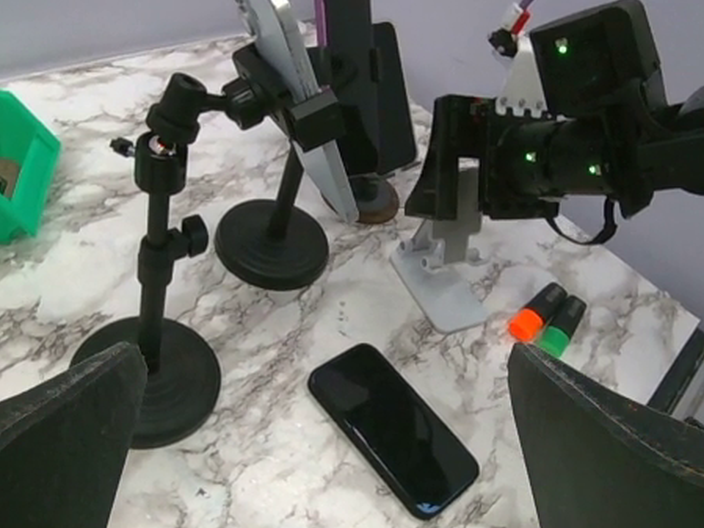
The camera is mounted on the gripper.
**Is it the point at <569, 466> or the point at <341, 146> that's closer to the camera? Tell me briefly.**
The point at <569, 466> is in front.

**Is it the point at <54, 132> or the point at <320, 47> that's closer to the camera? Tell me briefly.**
The point at <320, 47> is in front.

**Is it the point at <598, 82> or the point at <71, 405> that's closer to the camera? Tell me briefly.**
The point at <71, 405> is in front.

